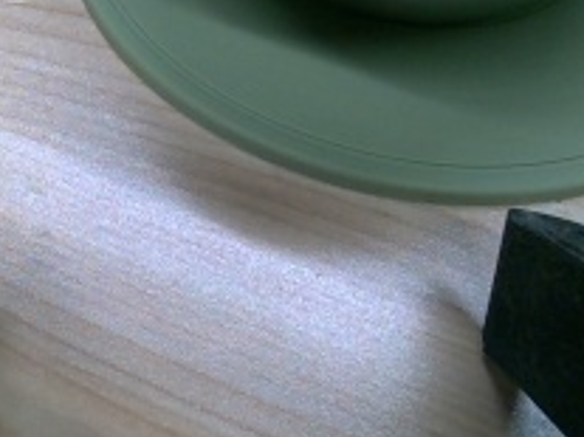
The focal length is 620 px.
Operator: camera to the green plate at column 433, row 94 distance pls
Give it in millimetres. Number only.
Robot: 124
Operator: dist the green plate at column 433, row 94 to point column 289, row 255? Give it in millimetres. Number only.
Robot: 44
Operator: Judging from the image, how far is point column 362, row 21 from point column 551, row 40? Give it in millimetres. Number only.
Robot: 38
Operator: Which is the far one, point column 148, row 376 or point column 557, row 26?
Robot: point column 557, row 26
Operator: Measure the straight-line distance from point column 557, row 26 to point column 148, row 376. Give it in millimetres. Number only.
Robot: 108
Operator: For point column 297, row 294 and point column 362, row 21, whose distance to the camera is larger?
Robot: point column 362, row 21
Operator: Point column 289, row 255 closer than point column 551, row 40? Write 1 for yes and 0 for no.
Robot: 1
